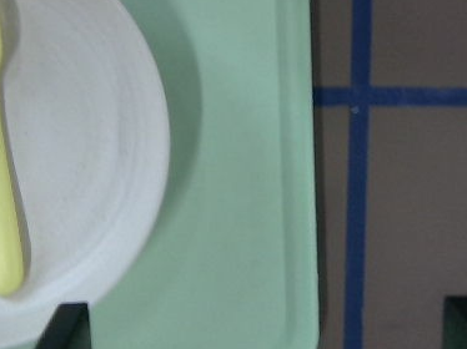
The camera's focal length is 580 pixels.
Operator: Should you shift left or right to be lined up with the plate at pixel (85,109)?
Robot: left
Operator: What's the approach distance from the fingertips to the plate? Give it in inches. Leave out the unit.
Robot: 5.0
